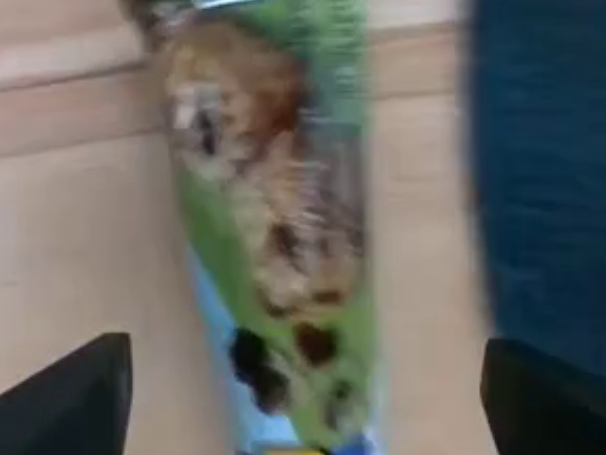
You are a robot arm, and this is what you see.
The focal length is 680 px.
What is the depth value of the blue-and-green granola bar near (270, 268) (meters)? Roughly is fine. 0.12 m
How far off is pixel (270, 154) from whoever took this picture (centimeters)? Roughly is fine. 11 cm
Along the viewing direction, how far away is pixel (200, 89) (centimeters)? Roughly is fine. 11 cm
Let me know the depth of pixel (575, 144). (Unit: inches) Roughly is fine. 5 in
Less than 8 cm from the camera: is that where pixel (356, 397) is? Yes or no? No
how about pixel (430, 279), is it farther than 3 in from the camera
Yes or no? Yes
